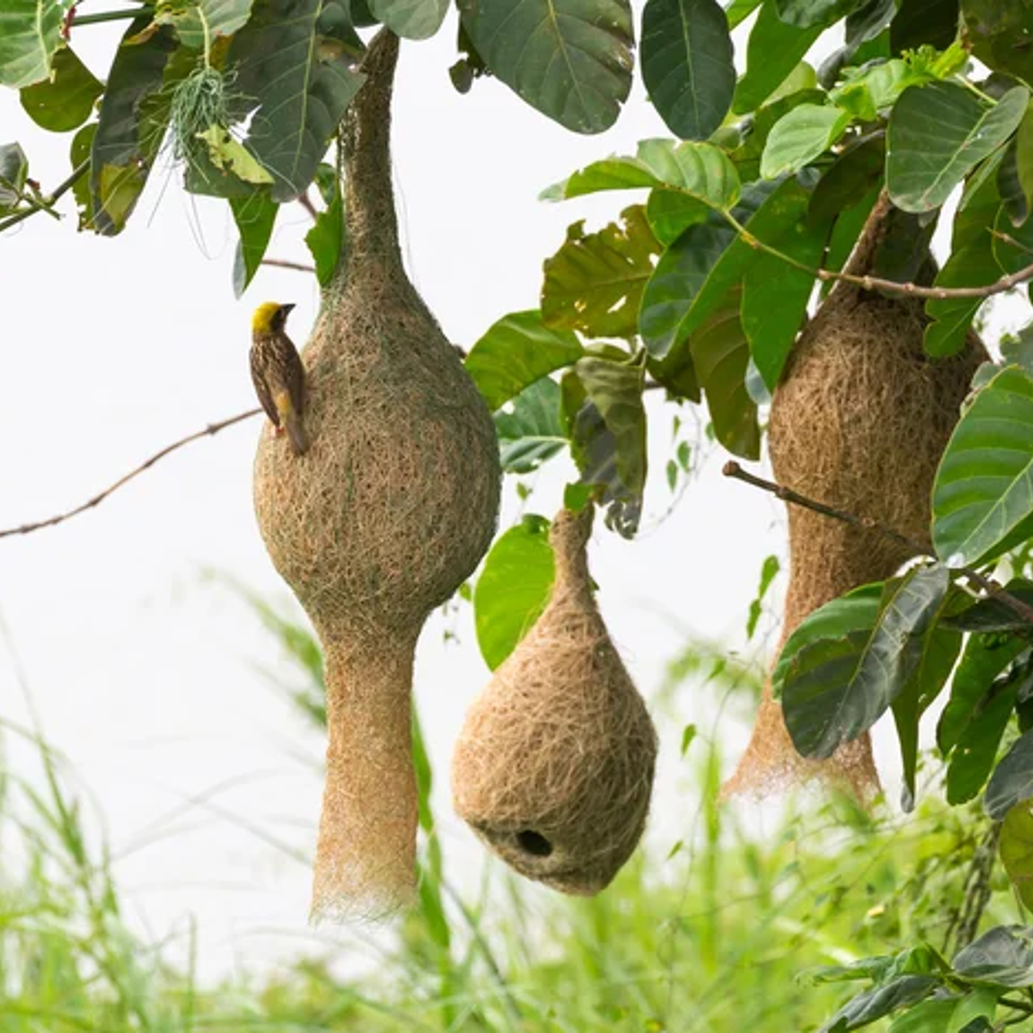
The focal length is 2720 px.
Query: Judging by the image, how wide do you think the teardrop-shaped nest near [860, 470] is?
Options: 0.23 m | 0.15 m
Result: 0.15 m
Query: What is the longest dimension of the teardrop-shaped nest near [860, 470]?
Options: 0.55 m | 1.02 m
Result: 0.55 m
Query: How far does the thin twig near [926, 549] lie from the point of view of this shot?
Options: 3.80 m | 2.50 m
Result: 2.50 m
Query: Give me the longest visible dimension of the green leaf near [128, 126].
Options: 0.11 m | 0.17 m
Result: 0.17 m
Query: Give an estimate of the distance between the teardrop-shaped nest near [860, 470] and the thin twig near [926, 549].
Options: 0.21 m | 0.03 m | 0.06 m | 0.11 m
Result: 0.11 m
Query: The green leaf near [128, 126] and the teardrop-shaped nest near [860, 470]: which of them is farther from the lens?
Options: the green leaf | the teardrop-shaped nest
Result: the teardrop-shaped nest
